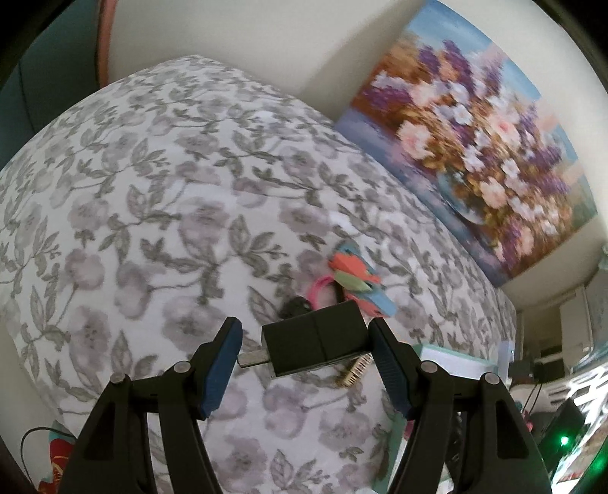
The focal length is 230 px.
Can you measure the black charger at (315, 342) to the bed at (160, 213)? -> Around 0.244 metres
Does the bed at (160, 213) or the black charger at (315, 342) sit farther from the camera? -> The bed
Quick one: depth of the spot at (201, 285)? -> Around 0.232 metres
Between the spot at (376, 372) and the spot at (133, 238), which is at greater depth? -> The spot at (376, 372)
